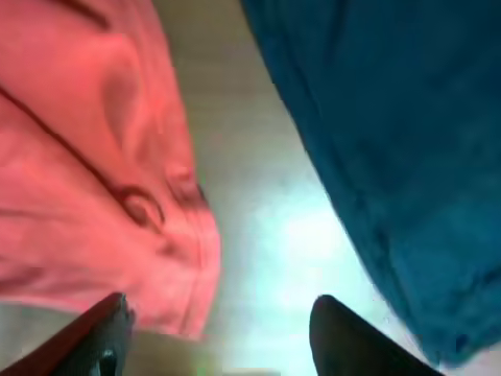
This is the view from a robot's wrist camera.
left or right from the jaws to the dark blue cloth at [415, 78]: right
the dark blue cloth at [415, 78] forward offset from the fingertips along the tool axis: 7 in
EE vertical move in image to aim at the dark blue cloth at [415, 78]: up
